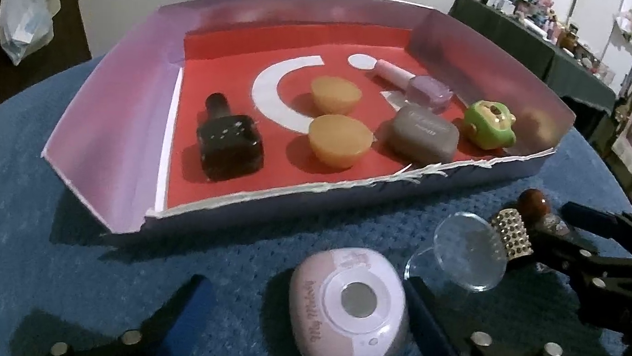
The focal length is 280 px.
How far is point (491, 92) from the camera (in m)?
0.21
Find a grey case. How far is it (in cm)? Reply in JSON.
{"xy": [421, 133], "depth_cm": 16.5}
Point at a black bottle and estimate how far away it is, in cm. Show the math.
Position in the image: (228, 142)
Edge pixels: (197, 140), (257, 129)
Size in the image = sqrt((257 - 197)**2 + (140 - 129)**2) = 61 px
True size ~ 3.3 cm
Depth = focal length * true size / size in the image = 280 * 3.3 / 61 = 15.1 cm
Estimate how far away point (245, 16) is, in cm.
23.0
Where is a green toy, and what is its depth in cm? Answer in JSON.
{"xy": [490, 124], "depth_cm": 16.9}
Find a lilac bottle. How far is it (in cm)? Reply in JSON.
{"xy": [426, 90], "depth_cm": 20.2}
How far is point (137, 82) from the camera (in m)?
0.16
